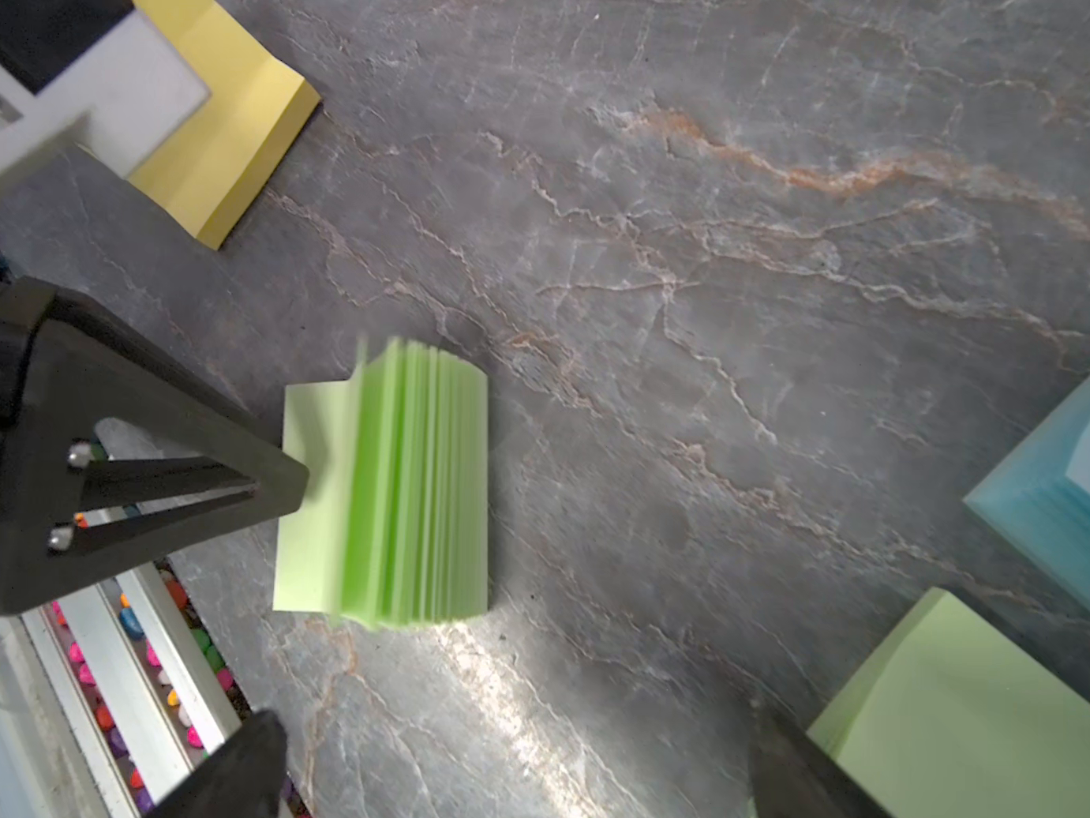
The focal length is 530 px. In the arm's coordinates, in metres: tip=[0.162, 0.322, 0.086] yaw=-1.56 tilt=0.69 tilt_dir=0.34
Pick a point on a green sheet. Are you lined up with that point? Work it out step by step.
Green sheet: at (383, 540)
Where the gripper would land if lowered vertically: (577, 662)
Offset right in the picture ≈ -0.050 m
Offset up in the picture ≈ 0.035 m
Picture right, in the arm's axes = (cos(yaw), sin(yaw)) = (cos(-1.56), sin(-1.56)) = (0.011, -1.000)
Picture up, in the arm's axes = (-sin(yaw), cos(yaw)) = (1.000, 0.011)
Move = offset right × picture right + offset up × picture up = -0.050 × (0.011, -1.000) + 0.035 × (1.000, 0.011) = (0.034, 0.050) m
Goal = tip + move = (0.162, 0.322) + (0.034, 0.050) = (0.196, 0.372) m
Length of the move = √(0.034² + 0.050²) = 0.060 m
Lined up (within 0.02 m)? 0.060 ≥ 0.02, so no
